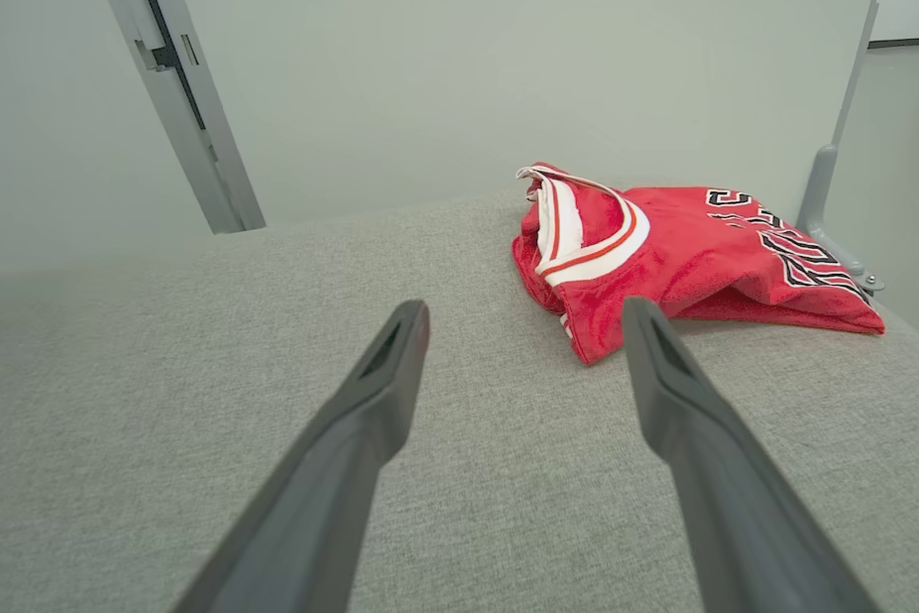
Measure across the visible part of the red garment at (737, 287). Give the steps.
True size ≈ 21.4 cm
Edge pixels: (514, 255), (872, 307)
Apparent size = √((872 − 514)² + (307 − 255)²) = 362 px
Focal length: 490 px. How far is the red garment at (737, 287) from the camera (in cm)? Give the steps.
Depth = focal length × true size ÷ apparent size = 490 × 21.4 ÷ 362 = 29.0 cm
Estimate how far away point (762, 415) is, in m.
0.224
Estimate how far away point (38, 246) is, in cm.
66.0
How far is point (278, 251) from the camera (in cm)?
37.4
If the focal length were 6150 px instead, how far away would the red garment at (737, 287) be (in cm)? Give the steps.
Depth = focal length × true size ÷ apparent size = 6150 × 21.4 ÷ 362 = 363.6 cm
